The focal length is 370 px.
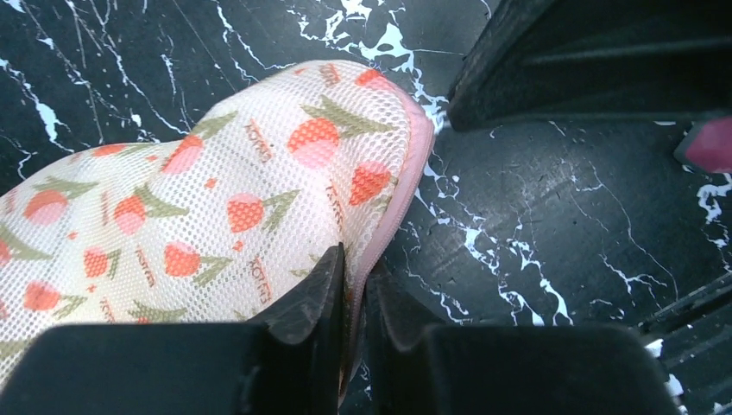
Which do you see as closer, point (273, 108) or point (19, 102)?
point (273, 108)

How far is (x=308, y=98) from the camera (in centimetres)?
16.6

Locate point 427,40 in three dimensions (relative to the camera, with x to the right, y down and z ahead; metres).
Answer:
(0.043, -0.107, 0.232)

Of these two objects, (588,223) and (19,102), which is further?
(19,102)

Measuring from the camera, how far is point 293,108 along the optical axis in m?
0.168

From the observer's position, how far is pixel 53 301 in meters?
0.198

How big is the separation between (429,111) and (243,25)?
0.439 ft

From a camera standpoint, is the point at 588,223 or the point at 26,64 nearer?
the point at 588,223

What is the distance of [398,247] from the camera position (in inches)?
9.81

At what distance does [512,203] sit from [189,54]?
0.235 m

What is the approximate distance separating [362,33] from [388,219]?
155 mm

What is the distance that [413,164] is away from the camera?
0.138 m

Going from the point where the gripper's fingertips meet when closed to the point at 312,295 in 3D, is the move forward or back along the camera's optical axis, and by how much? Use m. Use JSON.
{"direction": "back", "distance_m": 0.056}

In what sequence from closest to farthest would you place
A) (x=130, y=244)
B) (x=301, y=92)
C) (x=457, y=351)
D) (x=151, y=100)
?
(x=457, y=351) → (x=301, y=92) → (x=130, y=244) → (x=151, y=100)

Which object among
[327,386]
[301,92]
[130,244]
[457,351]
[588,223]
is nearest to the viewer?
[457,351]

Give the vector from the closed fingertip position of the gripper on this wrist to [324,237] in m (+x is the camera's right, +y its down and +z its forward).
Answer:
(-0.012, -0.008, 0.007)

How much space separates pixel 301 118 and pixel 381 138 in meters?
0.043

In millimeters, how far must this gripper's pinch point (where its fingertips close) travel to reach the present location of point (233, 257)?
62

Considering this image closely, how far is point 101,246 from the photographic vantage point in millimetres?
198

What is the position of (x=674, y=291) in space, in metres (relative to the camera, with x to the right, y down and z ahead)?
(0.200, 0.051, 0.234)

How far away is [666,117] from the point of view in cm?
10.4

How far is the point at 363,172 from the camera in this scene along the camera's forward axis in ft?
0.465

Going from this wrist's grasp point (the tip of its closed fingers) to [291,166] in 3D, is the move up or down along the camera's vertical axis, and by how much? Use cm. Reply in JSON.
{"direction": "up", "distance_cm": 3.9}

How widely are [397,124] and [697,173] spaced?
209 mm

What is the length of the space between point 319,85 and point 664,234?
0.752 ft

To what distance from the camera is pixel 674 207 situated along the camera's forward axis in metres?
0.228

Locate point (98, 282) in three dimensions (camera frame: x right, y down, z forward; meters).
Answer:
(-0.139, 0.038, 0.197)
